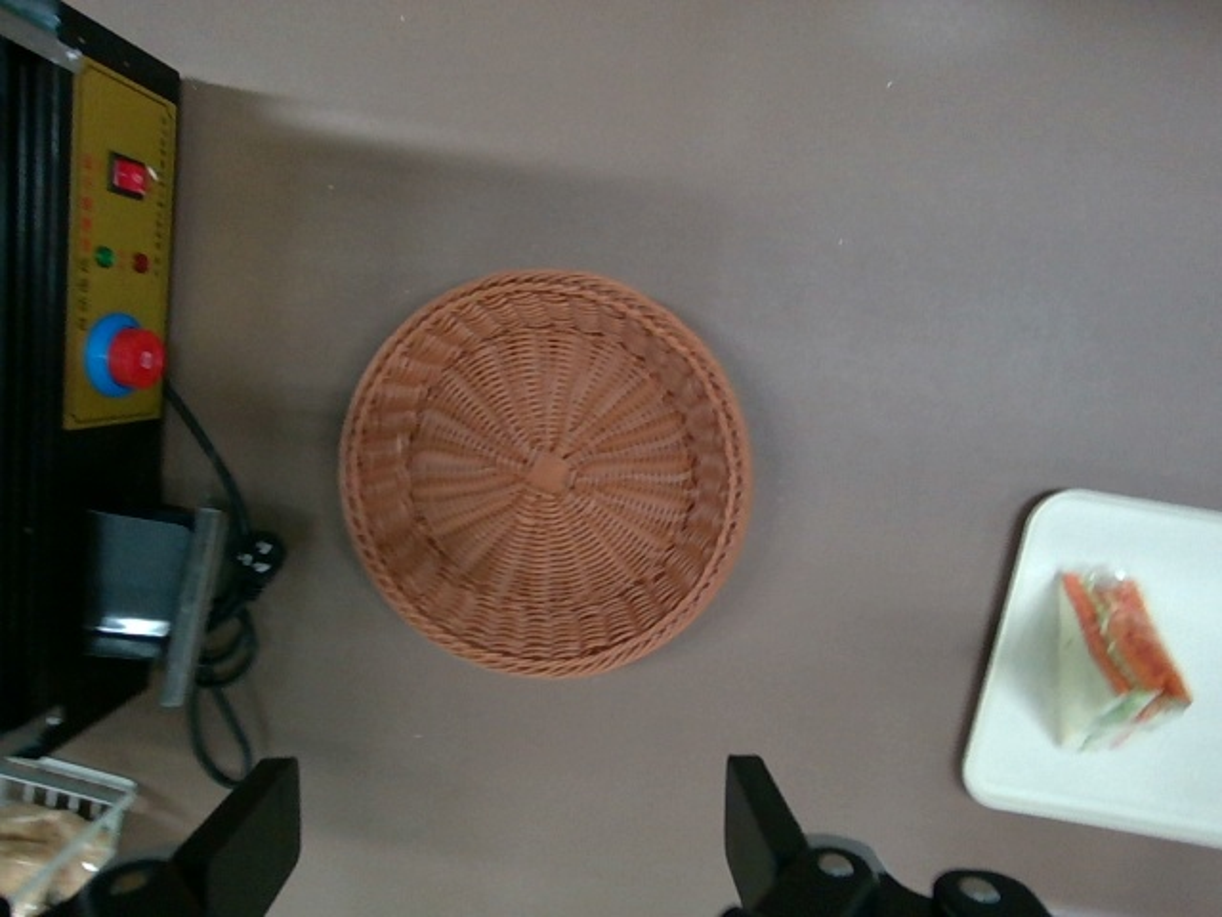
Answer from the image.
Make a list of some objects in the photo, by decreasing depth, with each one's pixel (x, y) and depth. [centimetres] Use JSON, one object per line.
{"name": "white wire basket", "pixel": [102, 799], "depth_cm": 60.7}
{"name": "white square plate", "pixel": [1167, 782], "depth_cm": 59.1}
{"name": "brown wicker basket", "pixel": [545, 472], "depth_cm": 55.5}
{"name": "wrapped sandwich", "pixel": [1119, 681], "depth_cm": 49.6}

